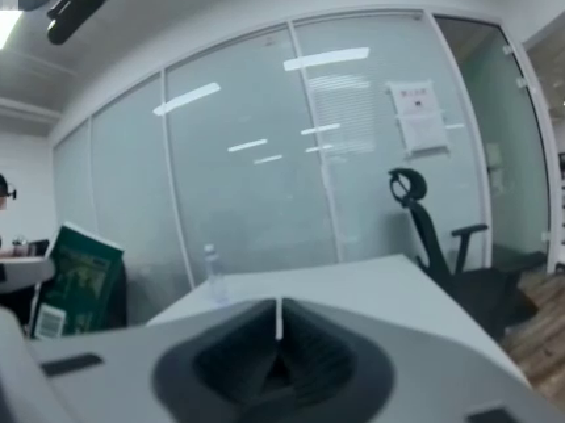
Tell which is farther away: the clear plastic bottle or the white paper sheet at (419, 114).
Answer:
the white paper sheet
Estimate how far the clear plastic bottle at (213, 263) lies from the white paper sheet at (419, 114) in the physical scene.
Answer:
141.8 cm
